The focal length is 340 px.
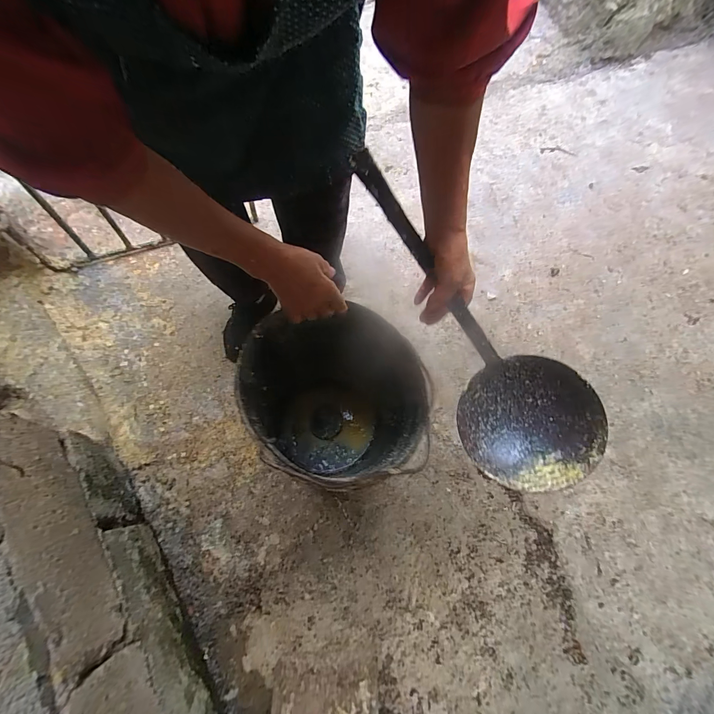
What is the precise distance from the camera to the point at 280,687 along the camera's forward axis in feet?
2.02

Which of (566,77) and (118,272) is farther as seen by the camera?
(566,77)

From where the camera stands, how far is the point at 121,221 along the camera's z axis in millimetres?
946

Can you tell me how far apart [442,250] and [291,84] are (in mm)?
288

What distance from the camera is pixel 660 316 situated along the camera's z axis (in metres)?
0.96

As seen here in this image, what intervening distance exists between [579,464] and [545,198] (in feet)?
3.01

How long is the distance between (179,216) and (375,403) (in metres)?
0.59

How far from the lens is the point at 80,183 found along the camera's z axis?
0.933 feet

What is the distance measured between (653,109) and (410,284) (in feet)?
3.22

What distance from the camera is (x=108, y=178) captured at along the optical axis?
0.29 metres

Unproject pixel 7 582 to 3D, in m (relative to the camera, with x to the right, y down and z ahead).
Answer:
(-0.389, 0.251, 0.379)

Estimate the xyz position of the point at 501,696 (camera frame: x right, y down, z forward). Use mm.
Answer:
(280, 657, 664)

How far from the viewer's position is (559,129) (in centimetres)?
110.5

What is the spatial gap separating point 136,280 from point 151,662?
833mm

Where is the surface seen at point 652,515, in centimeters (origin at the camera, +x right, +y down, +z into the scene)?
(68.2, 36.4, 78.9)

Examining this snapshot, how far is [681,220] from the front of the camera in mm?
1020

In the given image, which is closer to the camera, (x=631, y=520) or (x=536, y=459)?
(x=536, y=459)

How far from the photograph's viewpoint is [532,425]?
53.9cm

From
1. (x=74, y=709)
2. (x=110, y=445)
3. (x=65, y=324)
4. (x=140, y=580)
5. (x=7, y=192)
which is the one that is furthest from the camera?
(x=7, y=192)

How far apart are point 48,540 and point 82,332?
1.835 ft

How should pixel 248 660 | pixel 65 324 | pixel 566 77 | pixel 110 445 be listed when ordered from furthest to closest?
pixel 566 77 > pixel 65 324 > pixel 110 445 > pixel 248 660

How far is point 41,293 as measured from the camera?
0.84 m

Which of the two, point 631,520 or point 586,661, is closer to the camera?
point 586,661
